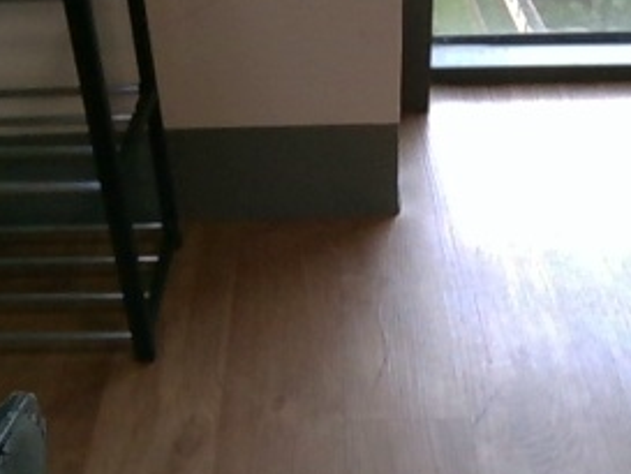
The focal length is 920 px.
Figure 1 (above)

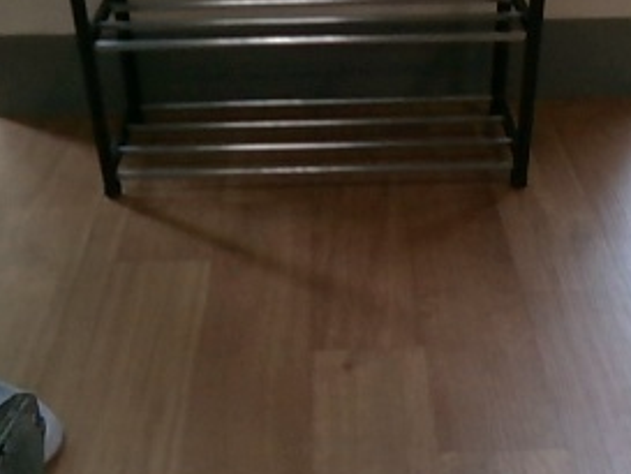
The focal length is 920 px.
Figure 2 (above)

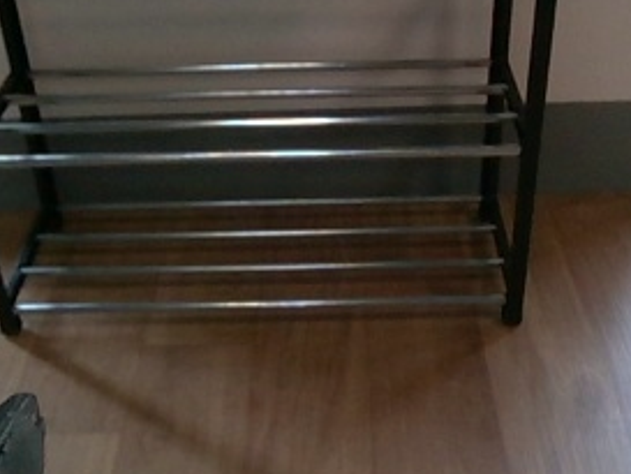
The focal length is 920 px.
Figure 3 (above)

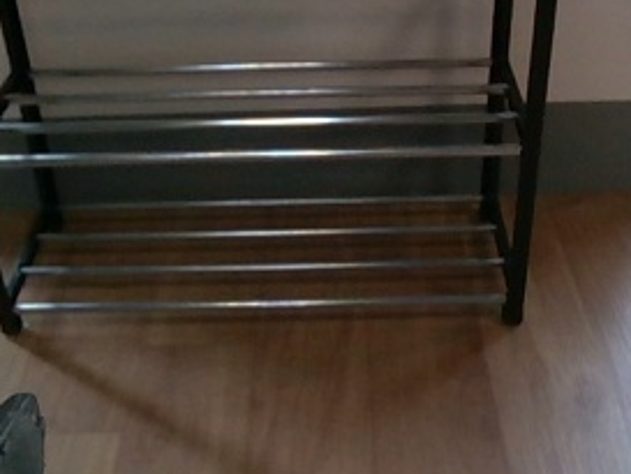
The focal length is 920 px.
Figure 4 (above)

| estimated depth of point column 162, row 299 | 92.6 cm |
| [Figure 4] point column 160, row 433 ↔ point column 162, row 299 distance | 17.0 cm |
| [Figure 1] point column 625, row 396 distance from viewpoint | 81.7 cm |
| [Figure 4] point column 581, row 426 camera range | 78.0 cm |
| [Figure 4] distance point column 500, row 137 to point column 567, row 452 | 41.9 cm |
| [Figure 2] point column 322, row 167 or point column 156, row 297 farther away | point column 322, row 167 |
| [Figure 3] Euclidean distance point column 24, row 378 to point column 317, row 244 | 33.9 cm |
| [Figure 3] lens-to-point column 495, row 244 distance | 101.6 cm |
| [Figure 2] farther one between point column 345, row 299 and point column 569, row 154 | point column 569, row 154 |
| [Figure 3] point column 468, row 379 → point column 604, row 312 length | 17.3 cm |
